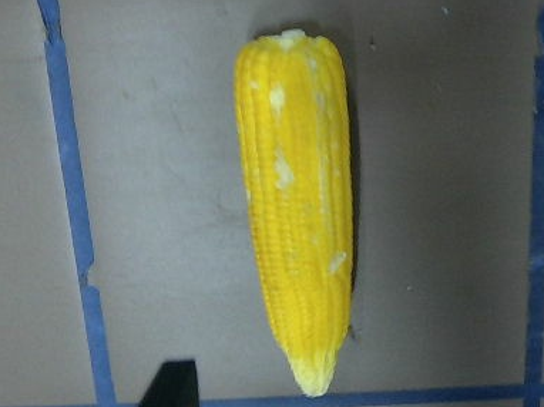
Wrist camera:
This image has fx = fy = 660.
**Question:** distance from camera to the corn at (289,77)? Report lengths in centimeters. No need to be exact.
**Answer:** The estimated depth of the corn at (289,77) from the camera is 28 centimeters.

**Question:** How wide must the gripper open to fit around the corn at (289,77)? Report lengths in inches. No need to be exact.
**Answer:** The real width of the corn at (289,77) is roughly 2 inches.

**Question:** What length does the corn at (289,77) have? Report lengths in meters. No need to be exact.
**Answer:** The estimate for the length of the corn at (289,77) is 0.18 meters.

